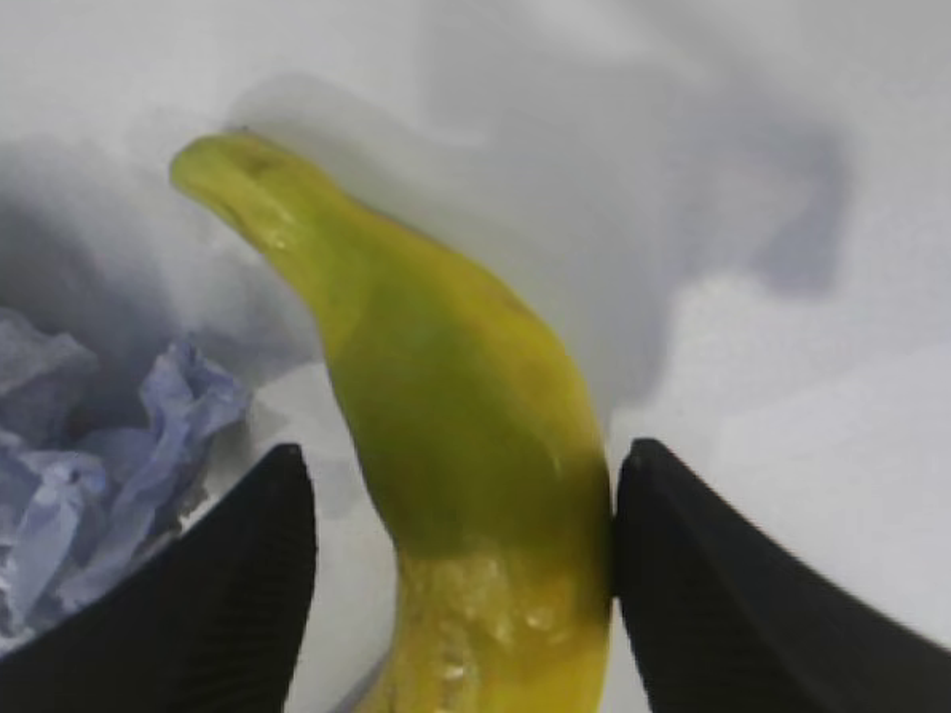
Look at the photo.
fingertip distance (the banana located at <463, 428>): 2 cm
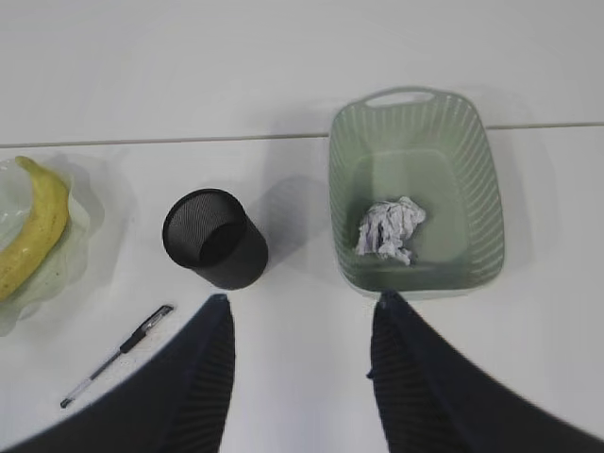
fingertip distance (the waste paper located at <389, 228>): 37 cm
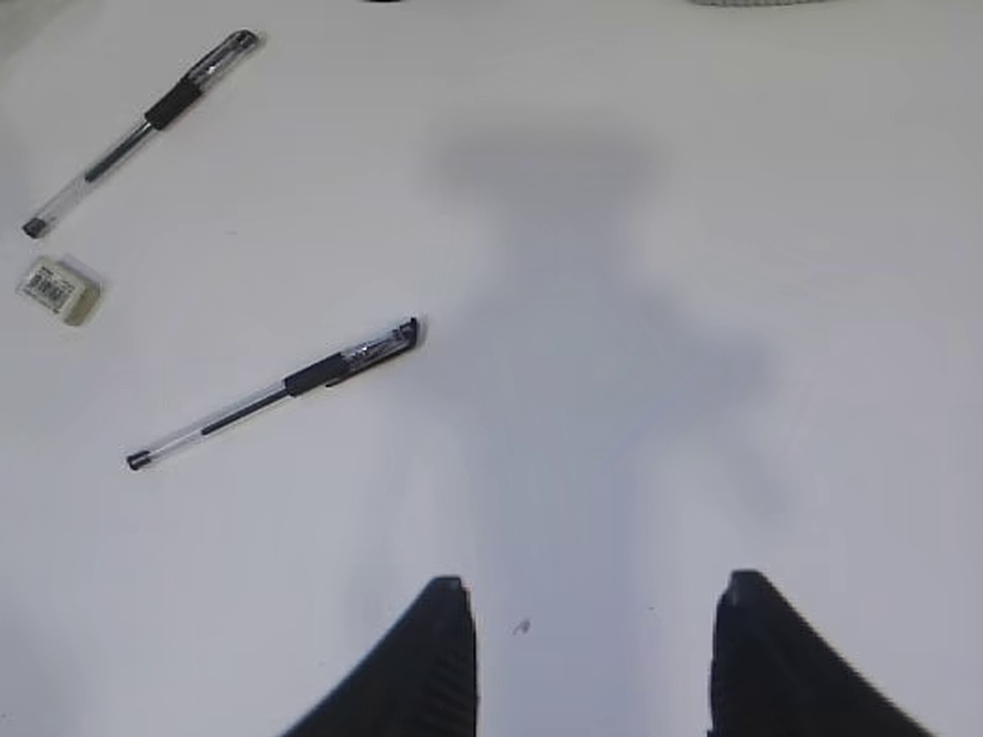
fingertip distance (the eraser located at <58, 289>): 42 cm
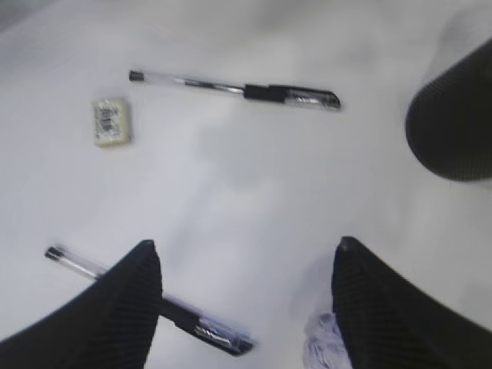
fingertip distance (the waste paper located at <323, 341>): 13 cm
